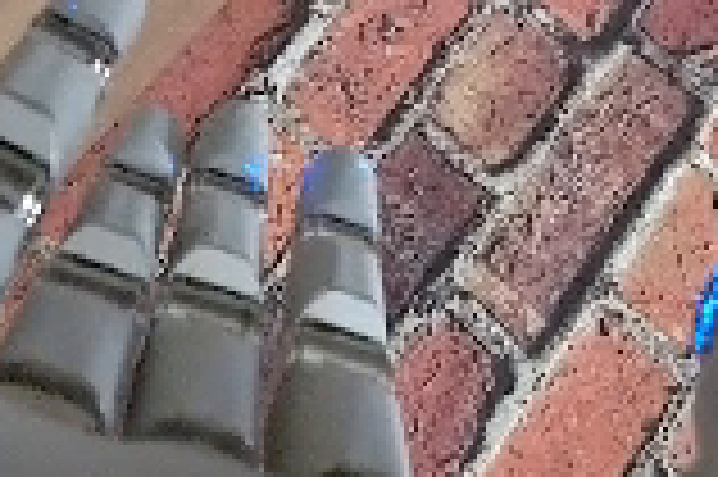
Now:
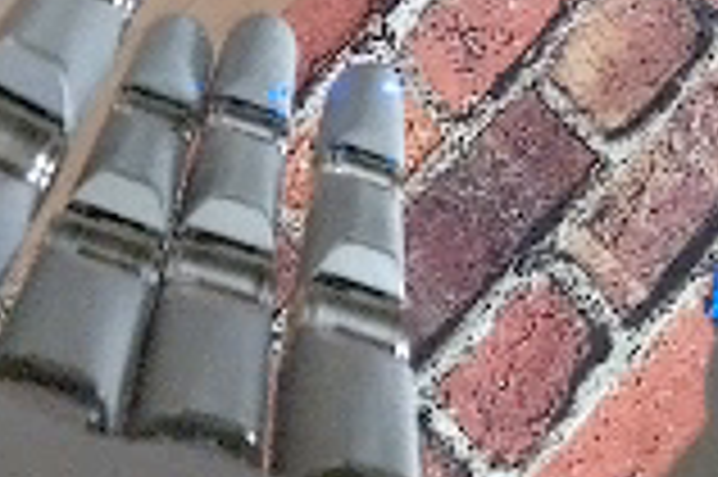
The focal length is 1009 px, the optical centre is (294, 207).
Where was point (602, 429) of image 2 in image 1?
[515, 462]
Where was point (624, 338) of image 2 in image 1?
[528, 368]
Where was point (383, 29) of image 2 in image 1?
[265, 83]
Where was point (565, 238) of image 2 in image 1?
[462, 274]
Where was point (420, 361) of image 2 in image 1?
hidden
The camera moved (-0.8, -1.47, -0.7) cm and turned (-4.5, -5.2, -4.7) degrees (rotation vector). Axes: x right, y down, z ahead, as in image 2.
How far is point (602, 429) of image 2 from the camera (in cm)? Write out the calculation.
Same point in image 1: (515, 462)
Lens distortion: small, but non-square pixels can throw off triangulation
Estimated depth ~ 52.3 cm
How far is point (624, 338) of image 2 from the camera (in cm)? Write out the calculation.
Same point in image 1: (528, 368)
Lens distortion: small, but non-square pixels can throw off triangulation
Estimated depth ~ 53.1 cm
